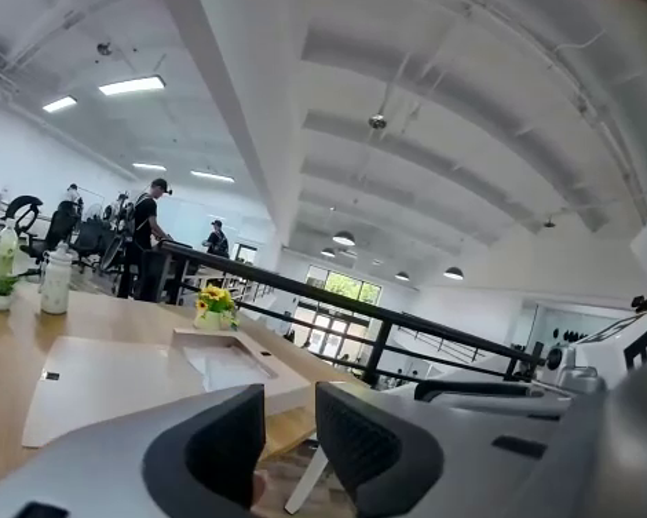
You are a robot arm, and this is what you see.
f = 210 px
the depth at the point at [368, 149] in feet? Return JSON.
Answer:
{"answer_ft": 12.3}
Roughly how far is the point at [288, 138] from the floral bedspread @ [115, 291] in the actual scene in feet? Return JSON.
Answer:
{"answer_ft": null}
